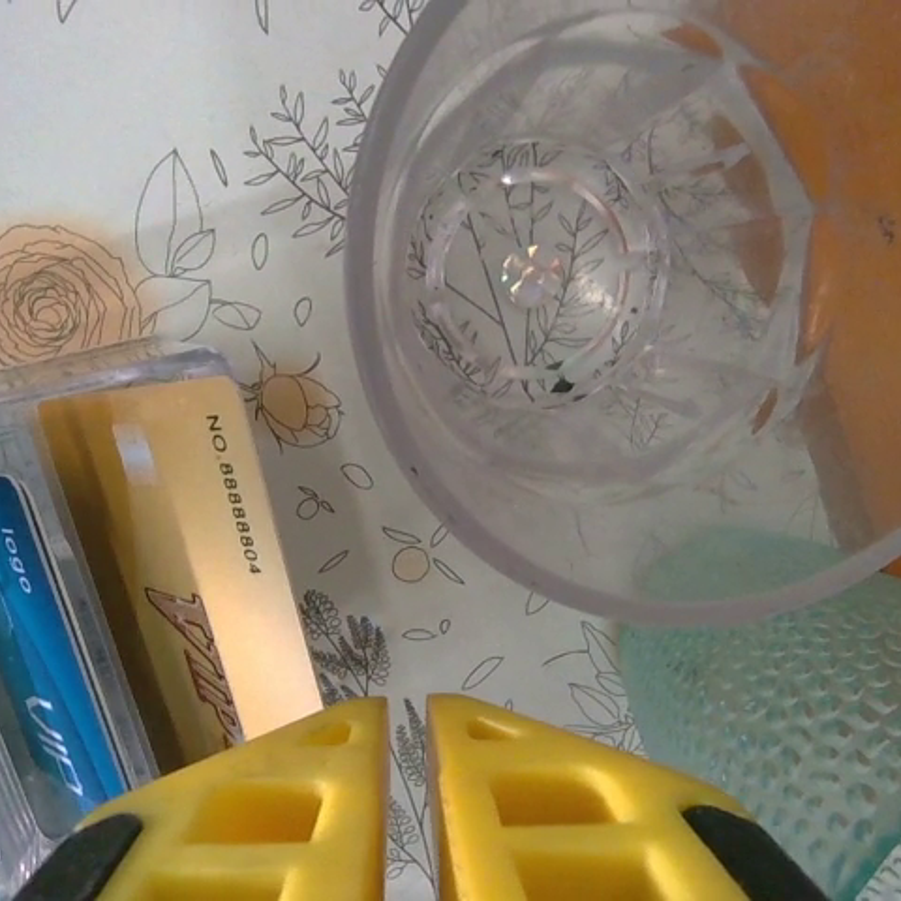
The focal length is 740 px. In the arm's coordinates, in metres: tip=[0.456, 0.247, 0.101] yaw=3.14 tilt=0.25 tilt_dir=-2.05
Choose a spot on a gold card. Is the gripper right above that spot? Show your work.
Gold card: pixel (198, 562)
Spot straight below the gripper: (361, 526)
Error right in the picture ≈ -0.029 m
Error up in the picture ≈ 0.014 m (measured in the arm's xy plane; from this camera angle, the point appears below the landing spot)
Picture right, in the arm's axes = (cos(yaw), sin(yaw)) = (cos(3.14), sin(3.14)) = (-1.000, 0.002)
Picture up, in the arm's axes = (-sin(yaw), cos(yaw)) = (-0.002, -1.000)
Move = error right × picture right + error up × picture up = -0.029 × (-1.000, 0.002) + 0.014 × (-0.002, -1.000) = (0.029, -0.014) m
Target = tip + move = (0.456, 0.247) + (0.029, -0.014) = (0.485, 0.233) m
Length of the move = √(0.029² + (-0.014)²) = 0.032 m
Lined up (within 0.02 m)? 0.032 ≥ 0.02, so no
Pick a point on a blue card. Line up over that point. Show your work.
Blue card: pixel (19, 639)
Spot straight below the gripper: (361, 526)
Error right in the picture ≈ -0.064 m
Error up in the picture ≈ -0.004 m
Picture right, in the arm's axes = (cos(yaw), sin(yaw)) = (cos(3.14), sin(3.14)) = (-1.000, 0.002)
Picture up, in the arm's axes = (-sin(yaw), cos(yaw)) = (-0.002, -1.000)
Move = error right × picture right + error up × picture up = -0.064 × (-1.000, 0.002) + (-0.004) × (-0.002, -1.000) = (0.064, 0.004) m
Target = tip + move = (0.456, 0.247) + (0.064, 0.004) = (0.520, 0.251) m
Length of the move = √(0.064² + 0.004²) = 0.064 m
Lined up before moving (within 0.02 m)? 0.064 ≥ 0.02, so no
